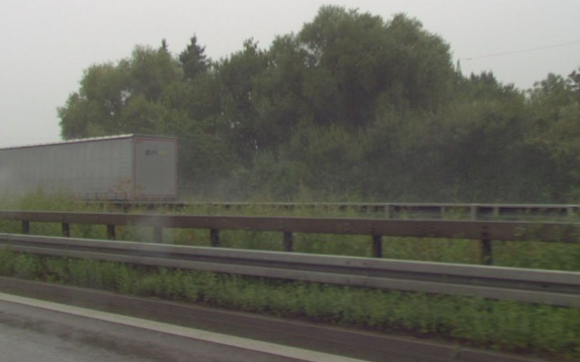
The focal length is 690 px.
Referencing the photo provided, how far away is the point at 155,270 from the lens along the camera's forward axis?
9.94 m

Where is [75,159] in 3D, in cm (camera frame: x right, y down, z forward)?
(-1080, -106, 3469)

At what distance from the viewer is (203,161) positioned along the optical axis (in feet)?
104

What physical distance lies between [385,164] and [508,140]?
6470 millimetres

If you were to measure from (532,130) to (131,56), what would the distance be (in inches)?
1626

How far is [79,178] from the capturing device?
34251 millimetres

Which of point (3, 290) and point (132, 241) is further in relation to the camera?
point (3, 290)

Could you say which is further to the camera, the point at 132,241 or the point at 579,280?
the point at 132,241

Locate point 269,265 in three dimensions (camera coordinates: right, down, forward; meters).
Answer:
(-0.25, 0.99, 8.38)

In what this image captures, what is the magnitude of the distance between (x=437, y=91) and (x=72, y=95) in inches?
1354

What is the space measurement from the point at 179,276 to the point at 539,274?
15.5 feet

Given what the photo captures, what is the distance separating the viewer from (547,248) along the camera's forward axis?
634 centimetres

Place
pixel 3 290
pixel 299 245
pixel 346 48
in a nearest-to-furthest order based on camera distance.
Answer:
pixel 299 245 < pixel 3 290 < pixel 346 48

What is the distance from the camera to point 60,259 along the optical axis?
459 inches

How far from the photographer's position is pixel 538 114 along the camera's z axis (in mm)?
30826

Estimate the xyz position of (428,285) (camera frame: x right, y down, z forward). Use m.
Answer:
(1.37, 1.00, 6.87)

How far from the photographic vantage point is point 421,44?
47536 millimetres

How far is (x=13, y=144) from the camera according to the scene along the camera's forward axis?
38647mm

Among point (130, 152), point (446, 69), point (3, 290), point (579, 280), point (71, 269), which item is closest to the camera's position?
point (579, 280)

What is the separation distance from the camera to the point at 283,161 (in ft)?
157

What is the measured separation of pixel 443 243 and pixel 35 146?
3268 centimetres

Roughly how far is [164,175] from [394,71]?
2177 cm

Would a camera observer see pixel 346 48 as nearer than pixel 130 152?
No
